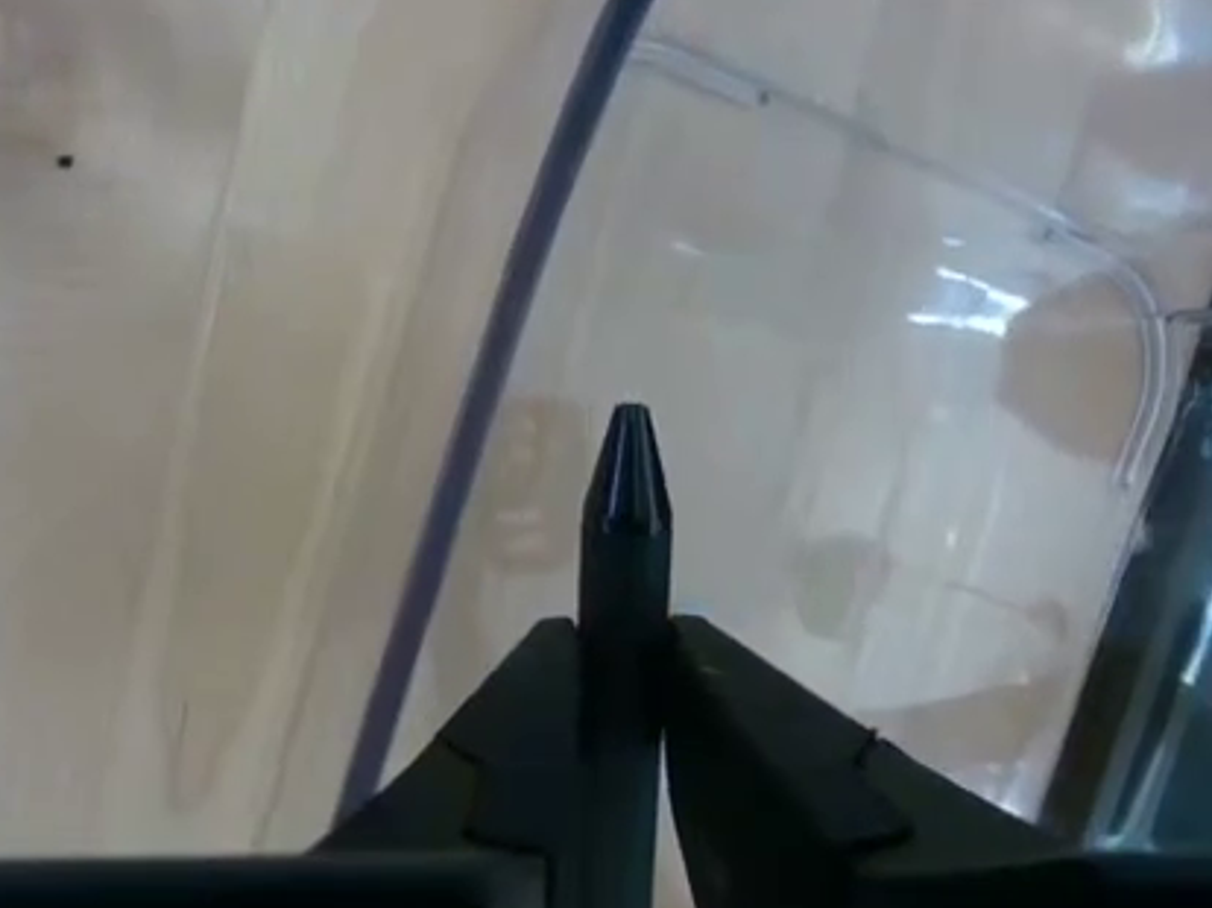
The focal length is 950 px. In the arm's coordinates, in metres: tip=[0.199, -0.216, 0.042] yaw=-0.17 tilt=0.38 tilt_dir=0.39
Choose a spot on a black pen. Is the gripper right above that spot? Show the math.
Black pen: at (627, 511)
Where the gripper would land: (492, 576)
Error right in the picture ~ -0.001 m
Error up in the picture ~ 0.020 m
Picture right, in the arm's axes = (cos(yaw), sin(yaw)) = (cos(-0.17), sin(-0.17)) = (0.986, -0.169)
Picture up, in the arm's axes = (-sin(yaw), cos(yaw)) = (0.169, 0.986)
Move = error right * picture right + error up * picture up = -0.001 * (0.986, -0.169) + 0.020 * (0.169, 0.986) = (0.002, 0.020) m
Target = tip + move = (0.199, -0.216) + (0.002, 0.020) = (0.201, -0.196) m
Length of the move = sqrt(0.002**2 + 0.020**2) = 0.02010 m
Lined up (within 0.02 m)? 0.02010 >= 0.02, so no
